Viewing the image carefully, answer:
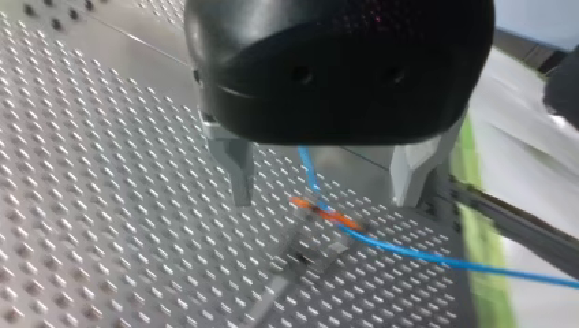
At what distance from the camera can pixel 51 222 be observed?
30.6 centimetres

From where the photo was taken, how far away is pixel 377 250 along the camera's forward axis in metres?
0.42

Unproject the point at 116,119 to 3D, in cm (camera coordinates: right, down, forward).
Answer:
(-16.8, -5.4, 39.4)

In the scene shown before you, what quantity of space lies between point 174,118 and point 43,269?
0.645 ft

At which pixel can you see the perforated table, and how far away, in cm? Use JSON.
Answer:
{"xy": [103, 205], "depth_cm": 33.4}

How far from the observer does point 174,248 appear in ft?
1.10

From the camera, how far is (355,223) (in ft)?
1.43

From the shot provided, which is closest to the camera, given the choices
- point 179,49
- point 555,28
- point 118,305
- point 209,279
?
point 118,305

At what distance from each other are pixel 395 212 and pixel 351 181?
0.201 feet

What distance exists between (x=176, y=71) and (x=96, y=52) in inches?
3.30

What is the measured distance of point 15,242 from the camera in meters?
0.29

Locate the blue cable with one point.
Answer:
[410, 252]

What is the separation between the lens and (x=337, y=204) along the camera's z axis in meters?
0.44

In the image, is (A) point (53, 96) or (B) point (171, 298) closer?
(B) point (171, 298)

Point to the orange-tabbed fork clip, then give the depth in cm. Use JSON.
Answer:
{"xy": [328, 215], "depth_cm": 42.7}

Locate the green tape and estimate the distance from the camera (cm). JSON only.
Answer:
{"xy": [489, 263], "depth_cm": 48.0}

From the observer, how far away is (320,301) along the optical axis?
14.02 inches

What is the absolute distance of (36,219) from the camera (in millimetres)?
303

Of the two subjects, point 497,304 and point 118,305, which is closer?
point 118,305

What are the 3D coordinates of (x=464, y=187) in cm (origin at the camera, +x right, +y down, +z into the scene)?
(23.3, 1.5, 56.7)

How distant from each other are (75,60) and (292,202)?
0.26m
